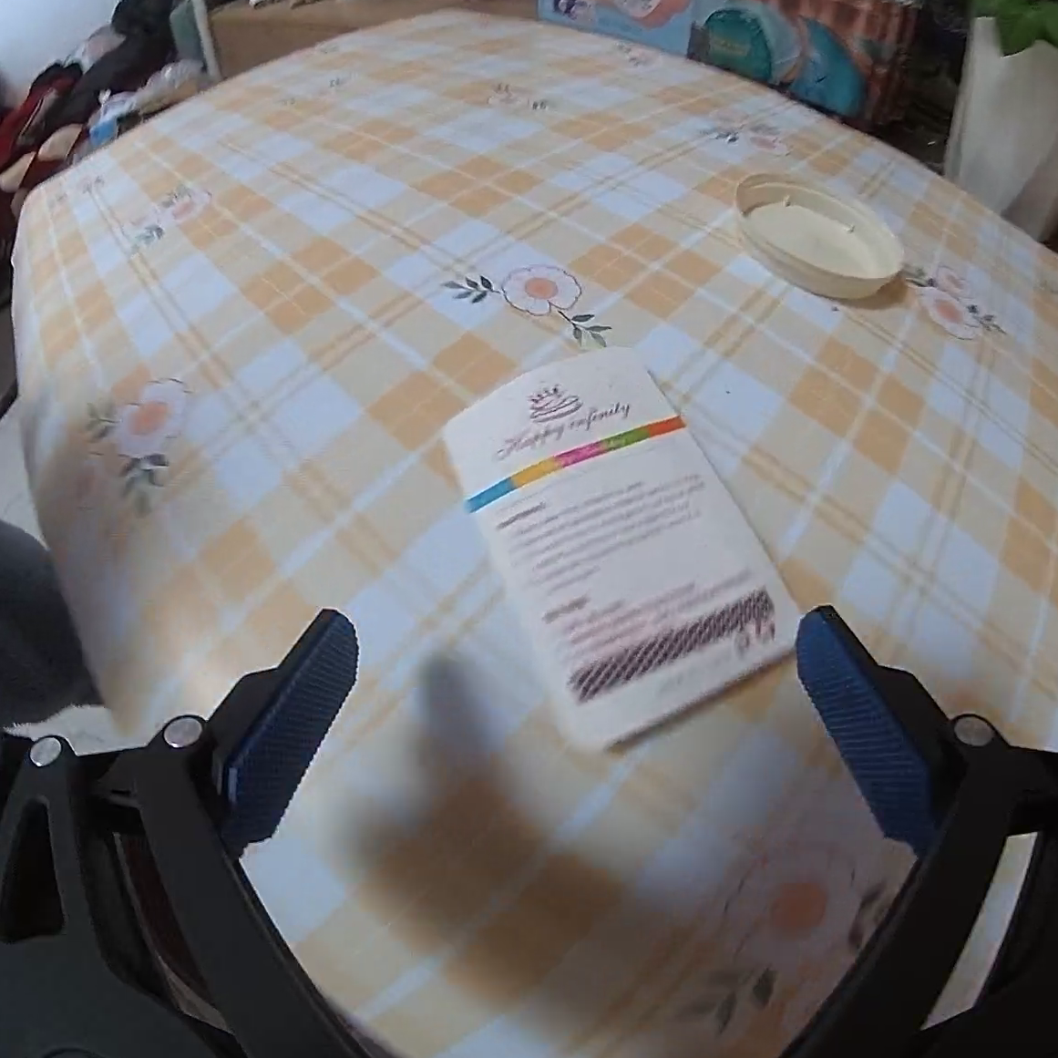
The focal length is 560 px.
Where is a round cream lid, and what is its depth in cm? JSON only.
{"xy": [820, 238], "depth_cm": 25.5}
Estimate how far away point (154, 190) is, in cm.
26.6
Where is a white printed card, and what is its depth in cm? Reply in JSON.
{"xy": [615, 543], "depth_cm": 14.4}
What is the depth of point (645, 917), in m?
0.103
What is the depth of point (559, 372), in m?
0.176
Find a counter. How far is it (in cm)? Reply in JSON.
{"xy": [360, 261], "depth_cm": 22.0}
